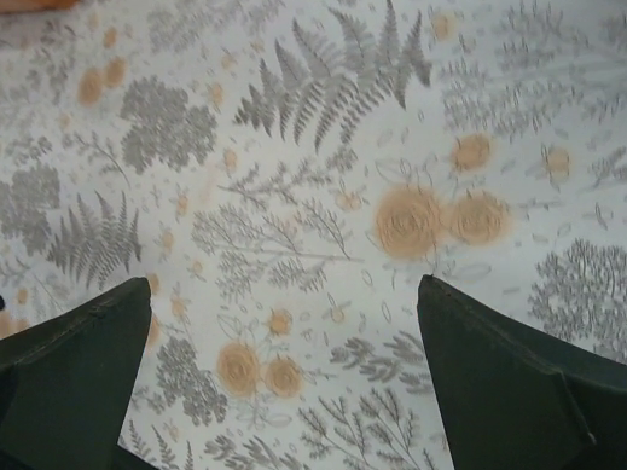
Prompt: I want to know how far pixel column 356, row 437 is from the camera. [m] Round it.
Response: Approximately 0.31 m

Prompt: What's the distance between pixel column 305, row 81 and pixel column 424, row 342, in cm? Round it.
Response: Approximately 24 cm

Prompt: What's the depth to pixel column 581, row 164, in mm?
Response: Approximately 251 mm

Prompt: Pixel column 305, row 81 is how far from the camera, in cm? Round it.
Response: Approximately 34 cm

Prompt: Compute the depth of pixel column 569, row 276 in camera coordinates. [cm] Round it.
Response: Approximately 25 cm

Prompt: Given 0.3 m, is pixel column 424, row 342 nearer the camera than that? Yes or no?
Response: Yes

